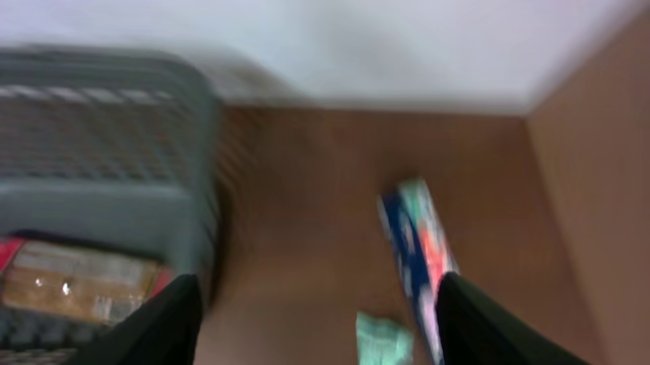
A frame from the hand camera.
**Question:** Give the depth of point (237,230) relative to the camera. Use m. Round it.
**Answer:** About 0.53 meters.

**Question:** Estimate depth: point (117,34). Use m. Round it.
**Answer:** About 0.48 meters.

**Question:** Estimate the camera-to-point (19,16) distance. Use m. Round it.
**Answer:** About 0.44 meters.

